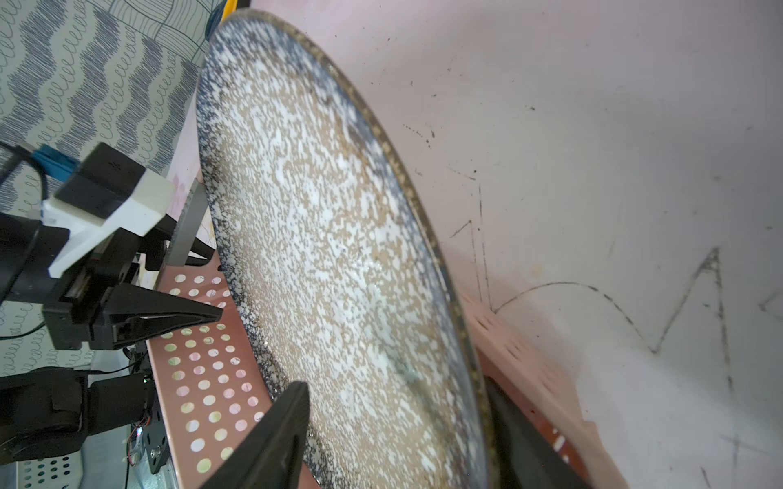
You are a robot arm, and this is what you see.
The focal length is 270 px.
Please report the left/right offset of the speckled plate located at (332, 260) from the gripper.
left: 2.7 cm
depth of the speckled plate
around 12.8 cm
In the robot's wrist image, does the tool tip move up or down to aim at the speckled plate?
up
